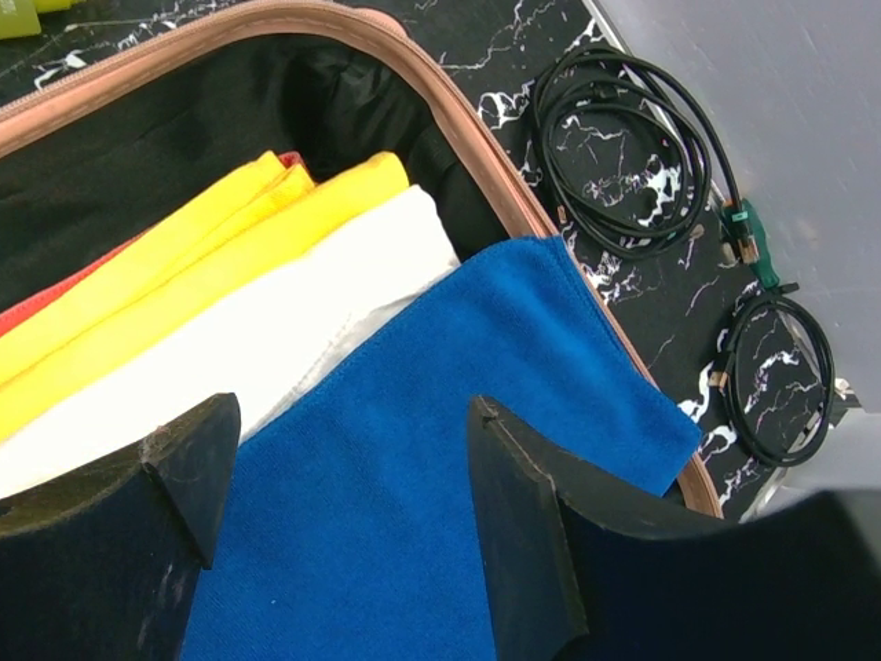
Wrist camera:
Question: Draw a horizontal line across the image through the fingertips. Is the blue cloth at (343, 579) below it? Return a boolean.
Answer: True

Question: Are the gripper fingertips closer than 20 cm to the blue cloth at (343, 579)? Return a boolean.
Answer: True

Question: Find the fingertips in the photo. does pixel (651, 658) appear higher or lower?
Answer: Lower

